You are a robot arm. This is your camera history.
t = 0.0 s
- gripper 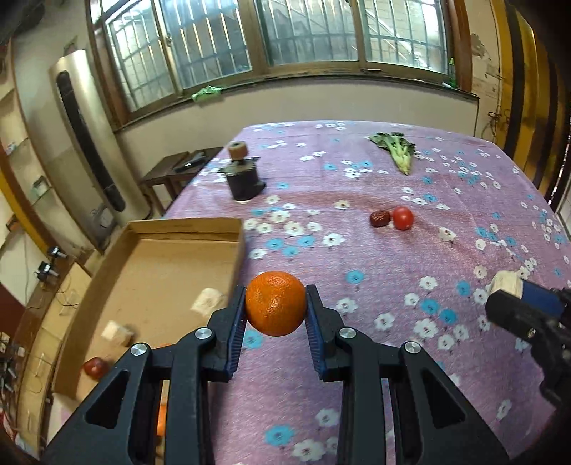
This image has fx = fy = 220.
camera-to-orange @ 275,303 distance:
10 cm
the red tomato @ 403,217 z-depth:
25 cm
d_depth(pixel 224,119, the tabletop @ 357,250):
101 cm
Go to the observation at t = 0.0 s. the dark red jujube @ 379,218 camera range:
27 cm
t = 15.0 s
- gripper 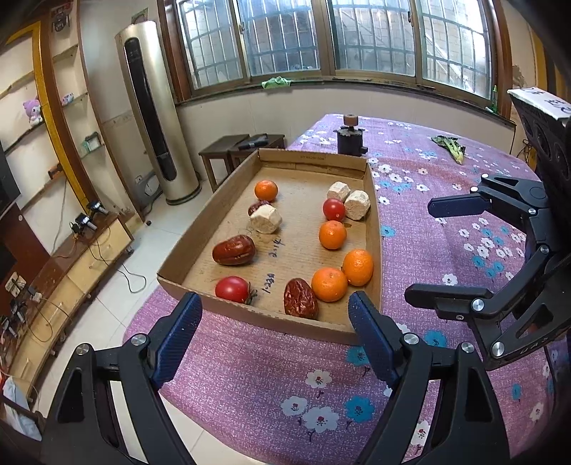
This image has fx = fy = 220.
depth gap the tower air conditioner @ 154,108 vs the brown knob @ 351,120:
92 cm
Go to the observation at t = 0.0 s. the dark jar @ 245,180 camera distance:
35 cm
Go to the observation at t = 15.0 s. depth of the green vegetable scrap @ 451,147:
43 cm
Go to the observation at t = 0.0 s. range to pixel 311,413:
14 cm
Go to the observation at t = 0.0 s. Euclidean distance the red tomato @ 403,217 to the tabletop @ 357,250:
8 cm
